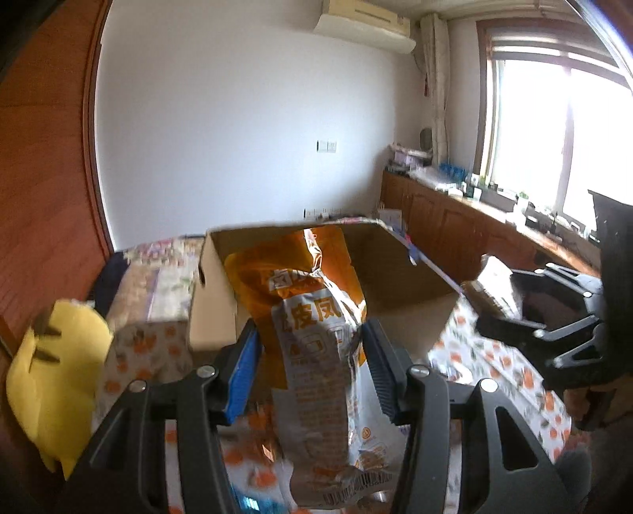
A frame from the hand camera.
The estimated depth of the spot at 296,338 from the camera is 105 millimetres.
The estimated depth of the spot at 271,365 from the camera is 106 millimetres.
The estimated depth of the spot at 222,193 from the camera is 1810 millimetres.
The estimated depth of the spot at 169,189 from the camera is 1625 millimetres.
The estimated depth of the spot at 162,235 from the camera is 1782 millimetres.
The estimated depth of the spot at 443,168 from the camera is 1745 millimetres.
